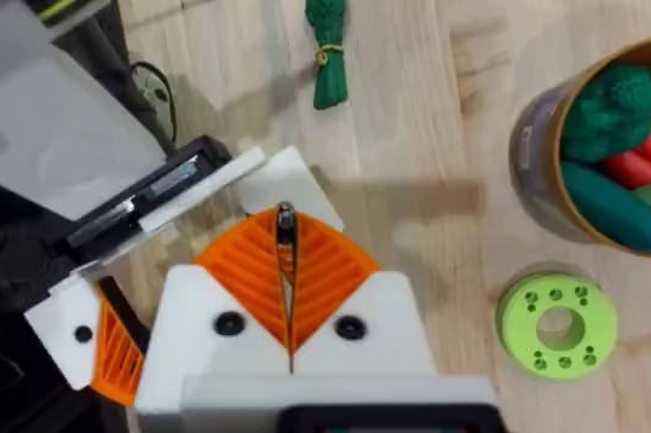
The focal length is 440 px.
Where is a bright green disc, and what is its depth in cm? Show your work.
Position in the image: (563, 358)
Edges: (556, 273), (556, 377)
Span in the image = 377 - 273 = 104 px
Physical span ≈ 8.7 cm
Distance = focal length × physical span / span in the image = 440 × 8.7 / 104 = 36.8 cm
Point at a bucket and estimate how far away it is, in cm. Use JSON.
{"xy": [534, 156], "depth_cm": 31.5}
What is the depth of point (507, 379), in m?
0.391
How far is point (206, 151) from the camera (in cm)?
21.6
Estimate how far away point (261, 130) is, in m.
0.403
